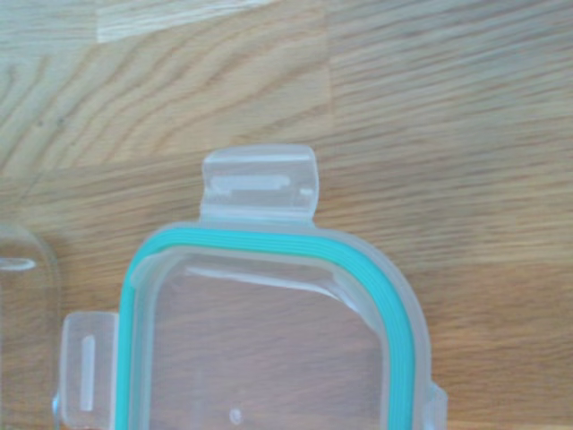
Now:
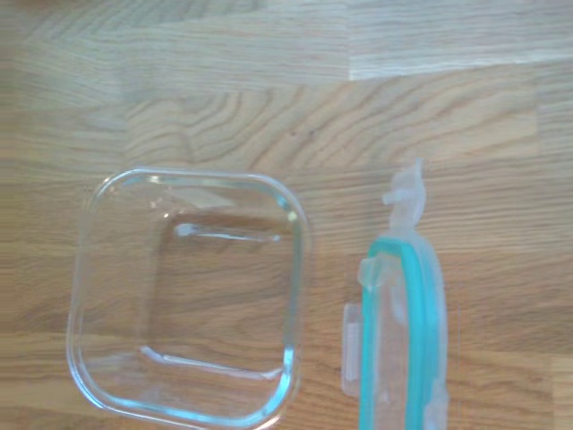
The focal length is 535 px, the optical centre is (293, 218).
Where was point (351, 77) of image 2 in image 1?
[100, 38]
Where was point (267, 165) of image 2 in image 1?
[14, 169]
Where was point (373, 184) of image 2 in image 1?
[136, 188]
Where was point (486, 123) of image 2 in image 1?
[266, 90]
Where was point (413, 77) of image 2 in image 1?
[173, 31]
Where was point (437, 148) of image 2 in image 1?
[208, 131]
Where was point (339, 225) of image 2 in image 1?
[100, 246]
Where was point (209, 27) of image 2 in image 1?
out of view
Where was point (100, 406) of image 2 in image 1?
out of view
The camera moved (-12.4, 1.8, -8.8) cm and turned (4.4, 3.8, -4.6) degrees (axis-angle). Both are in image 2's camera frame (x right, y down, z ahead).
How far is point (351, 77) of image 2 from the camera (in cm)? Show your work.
In image 1: (100, 38)
Lens distortion: small
Without the rotation = (100, 38) rotated by (-4.4, -3.8, 4.6) degrees = (78, 63)
Shift in x = 78 - 351 = -273 px
Pixels from centre = 78 - 293 = -215 px
Depth = (focal length * move right - pixels from centre * move ahead) / shift = (535 * (-12.4) - (-215) * (-8.8)) / (-273) = (-6634 - 1892) / (-273) = -8526 / (-273) = 31.2 cm
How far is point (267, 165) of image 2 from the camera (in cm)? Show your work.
In image 1: (14, 169)
Lens distortion: small
Without the rotation = (14, 169) rotated by (-4.4, -3.8, 4.6) degrees = (-28, 185)
Shift in x = -28 - 267 = -295 px
Pixels from centre = -28 - 293 = -321 px
Depth = (focal length * move right - pixels from centre * move ahead) / shift = (535 * (-12.4) - (-321) * (-8.8)) / (-295) = (-6634 - 2824.8) / (-295) = -9458.8 / (-295) = 32.1 cm
